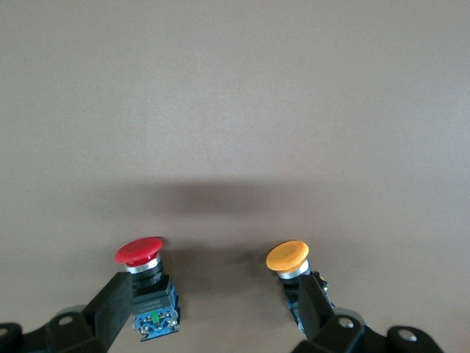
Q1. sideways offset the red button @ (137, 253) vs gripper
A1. I'd say 6.9cm left.

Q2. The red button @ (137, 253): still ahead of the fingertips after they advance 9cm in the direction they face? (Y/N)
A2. N

